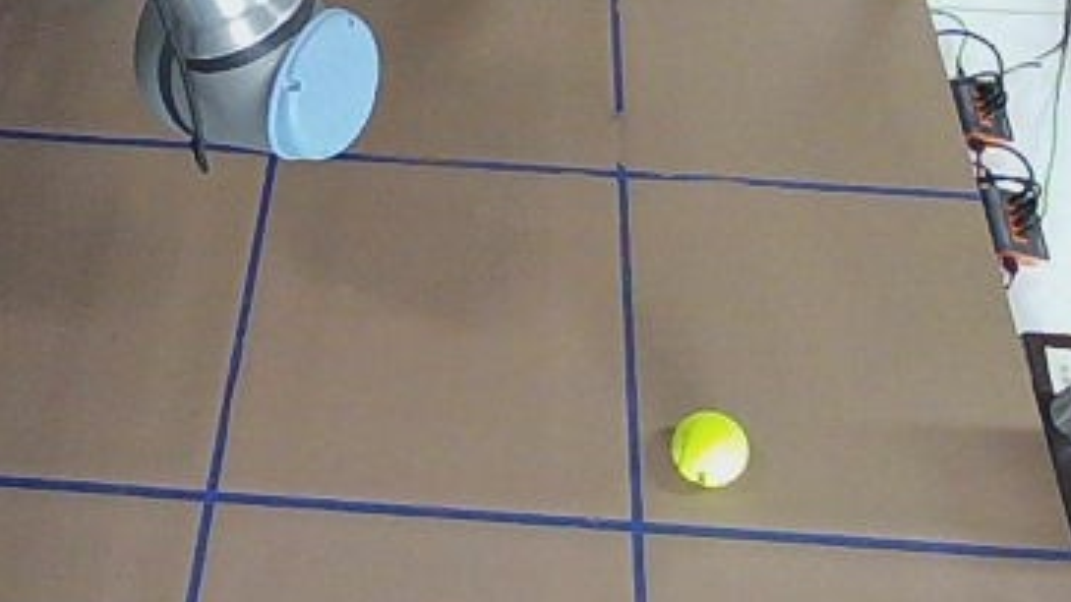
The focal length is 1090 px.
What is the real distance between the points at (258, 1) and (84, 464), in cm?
51.3
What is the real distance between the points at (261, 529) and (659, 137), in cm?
62.4
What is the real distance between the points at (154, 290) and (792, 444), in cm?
66.1
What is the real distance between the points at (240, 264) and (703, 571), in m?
0.551
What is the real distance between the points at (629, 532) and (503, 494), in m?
0.121
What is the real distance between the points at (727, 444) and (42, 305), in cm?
69.9
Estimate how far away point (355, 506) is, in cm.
101.6
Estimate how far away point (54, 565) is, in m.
0.984
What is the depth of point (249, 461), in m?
1.039
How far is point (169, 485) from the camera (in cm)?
102.8
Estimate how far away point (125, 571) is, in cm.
98.3
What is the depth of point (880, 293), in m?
1.146
